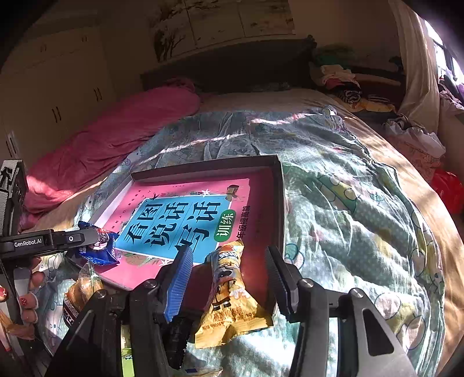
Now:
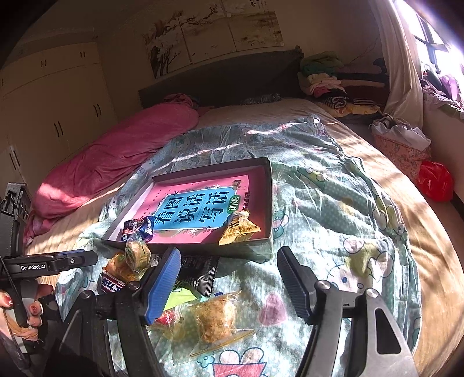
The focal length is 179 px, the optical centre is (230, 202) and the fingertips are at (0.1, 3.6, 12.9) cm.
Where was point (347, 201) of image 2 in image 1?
[384, 234]
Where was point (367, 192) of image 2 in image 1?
[408, 222]
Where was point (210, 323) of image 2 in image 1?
out of view
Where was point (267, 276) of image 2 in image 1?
[262, 361]
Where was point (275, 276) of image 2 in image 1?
[272, 364]
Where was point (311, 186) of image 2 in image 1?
[337, 206]
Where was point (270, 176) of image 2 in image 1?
[281, 184]
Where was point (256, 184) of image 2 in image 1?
[259, 193]
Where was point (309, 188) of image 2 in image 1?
[335, 208]
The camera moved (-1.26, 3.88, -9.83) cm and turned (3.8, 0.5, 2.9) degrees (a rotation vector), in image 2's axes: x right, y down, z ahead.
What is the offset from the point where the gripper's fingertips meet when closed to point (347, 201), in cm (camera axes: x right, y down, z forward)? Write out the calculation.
In image 1: (384, 234)
Lens distortion: too large to triangulate
Depth by eye ≈ 23.9 cm
Right of the camera ≈ 18.7 cm
Down from the camera ≈ -0.2 cm
Offset = (right, down, depth) - fingertips = (18.7, -0.2, 23.9) - (0.1, 3.6, 12.9) = (18.6, -3.8, 11.0) cm
Between the fingers? no
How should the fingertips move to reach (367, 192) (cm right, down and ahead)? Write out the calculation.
In image 1: (408, 222)
Lens distortion: too large to triangulate
Depth by eye ≈ 22.9 cm
Right of the camera ≈ 22.7 cm
Down from the camera ≈ -1.8 cm
Offset = (right, down, depth) - fingertips = (22.7, -1.8, 22.9) - (0.1, 3.6, 12.9) = (22.6, -5.4, 10.0) cm
Between the fingers? no
